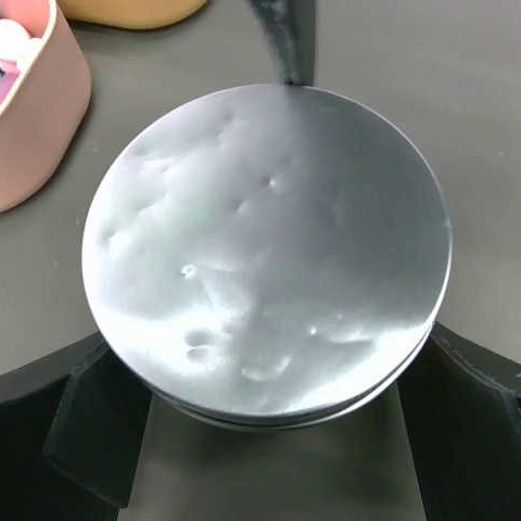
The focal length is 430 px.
Q1. Could you tell me whether the silver disc lid at (265, 252) would fit into a gap 200mm wide?
A: No B: Yes
A1. B: Yes

Q2. Quick one: depth of the silver disc lid at (265, 252)?
A: 30mm B: 90mm C: 43mm D: 62mm
A2. B: 90mm

